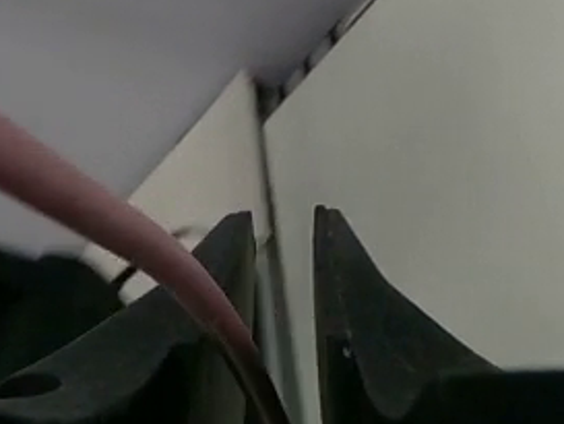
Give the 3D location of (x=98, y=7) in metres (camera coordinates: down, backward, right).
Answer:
(-0.146, -0.576, -0.131)

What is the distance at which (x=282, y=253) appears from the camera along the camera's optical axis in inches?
18.09

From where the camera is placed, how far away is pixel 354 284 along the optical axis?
0.347ft

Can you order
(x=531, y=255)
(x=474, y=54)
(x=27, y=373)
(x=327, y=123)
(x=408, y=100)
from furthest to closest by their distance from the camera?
1. (x=327, y=123)
2. (x=408, y=100)
3. (x=474, y=54)
4. (x=531, y=255)
5. (x=27, y=373)

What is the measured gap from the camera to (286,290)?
438 millimetres

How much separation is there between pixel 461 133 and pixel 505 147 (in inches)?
1.27

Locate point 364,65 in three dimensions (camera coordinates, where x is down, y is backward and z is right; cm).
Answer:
(-8.7, -47.8, 4.9)

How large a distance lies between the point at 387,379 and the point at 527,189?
0.27m

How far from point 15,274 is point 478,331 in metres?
0.19

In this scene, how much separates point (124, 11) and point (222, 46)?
75 millimetres

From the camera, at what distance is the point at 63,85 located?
0.62 metres

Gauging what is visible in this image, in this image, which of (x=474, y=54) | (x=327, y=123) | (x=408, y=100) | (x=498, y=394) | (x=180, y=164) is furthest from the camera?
(x=180, y=164)

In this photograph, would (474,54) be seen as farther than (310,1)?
No

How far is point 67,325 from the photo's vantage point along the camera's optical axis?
1.126ft

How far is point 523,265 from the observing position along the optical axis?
310mm

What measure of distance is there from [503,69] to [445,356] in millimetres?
310

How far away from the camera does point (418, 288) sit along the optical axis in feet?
1.16

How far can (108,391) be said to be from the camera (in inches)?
2.88

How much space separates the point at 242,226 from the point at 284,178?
360mm

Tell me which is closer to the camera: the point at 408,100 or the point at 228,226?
the point at 228,226

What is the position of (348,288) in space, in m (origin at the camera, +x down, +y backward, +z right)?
(0.009, -0.104, 0.008)

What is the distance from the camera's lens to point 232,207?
520 millimetres

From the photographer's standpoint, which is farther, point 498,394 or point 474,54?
point 474,54
